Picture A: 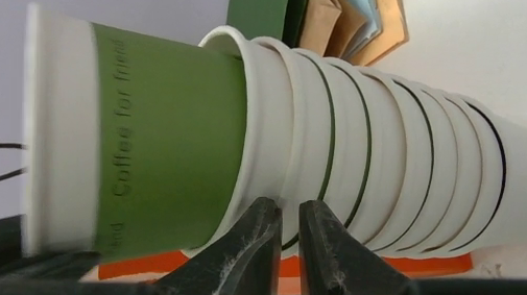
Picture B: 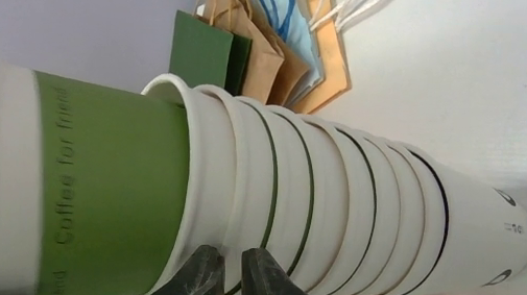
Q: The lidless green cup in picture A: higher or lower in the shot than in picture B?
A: Higher.
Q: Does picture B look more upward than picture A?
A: Yes.
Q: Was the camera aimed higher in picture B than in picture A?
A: Yes.
